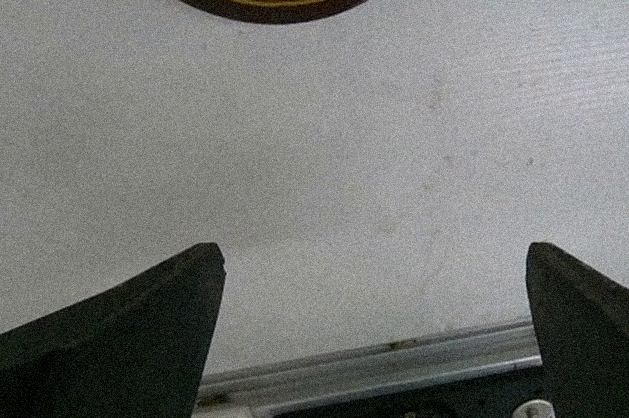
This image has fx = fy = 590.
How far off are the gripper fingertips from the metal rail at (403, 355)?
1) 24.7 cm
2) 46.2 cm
1) 24.7 cm
